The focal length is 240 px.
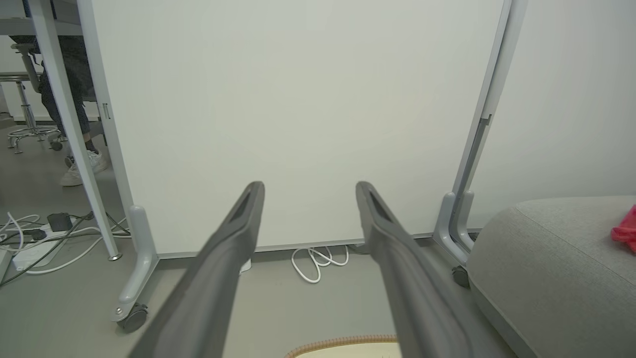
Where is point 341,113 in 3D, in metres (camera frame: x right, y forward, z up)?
(0.066, 0.640, 0.153)

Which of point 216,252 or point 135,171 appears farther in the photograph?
point 135,171

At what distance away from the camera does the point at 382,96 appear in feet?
2.10

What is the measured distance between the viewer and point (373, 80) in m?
0.62

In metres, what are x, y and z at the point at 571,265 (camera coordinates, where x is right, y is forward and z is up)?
(0.450, 0.402, -0.166)

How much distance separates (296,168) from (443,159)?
46.0 centimetres

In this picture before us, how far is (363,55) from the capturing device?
0.59 m

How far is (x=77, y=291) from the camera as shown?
0.66 meters

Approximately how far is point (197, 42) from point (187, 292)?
1.973 feet

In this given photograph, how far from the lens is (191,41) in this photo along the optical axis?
519 millimetres

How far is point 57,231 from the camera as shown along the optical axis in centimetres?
85.1

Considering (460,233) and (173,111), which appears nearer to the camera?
(173,111)

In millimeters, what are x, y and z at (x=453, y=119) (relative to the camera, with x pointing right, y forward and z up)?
(404, 706, 153)

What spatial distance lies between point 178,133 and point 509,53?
910 millimetres

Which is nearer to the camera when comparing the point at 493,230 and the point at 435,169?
the point at 493,230

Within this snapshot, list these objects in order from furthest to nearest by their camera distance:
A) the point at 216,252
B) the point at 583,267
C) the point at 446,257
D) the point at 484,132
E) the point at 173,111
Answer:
the point at 446,257 > the point at 484,132 > the point at 173,111 > the point at 583,267 > the point at 216,252

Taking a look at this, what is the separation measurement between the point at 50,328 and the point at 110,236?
281mm

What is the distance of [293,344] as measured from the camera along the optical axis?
0.57 metres

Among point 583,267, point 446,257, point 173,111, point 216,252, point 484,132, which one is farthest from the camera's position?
point 446,257

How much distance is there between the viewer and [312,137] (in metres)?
0.65

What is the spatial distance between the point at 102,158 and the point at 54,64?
1114 mm

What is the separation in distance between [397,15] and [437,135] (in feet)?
1.14

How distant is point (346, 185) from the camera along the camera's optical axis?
2.385 ft
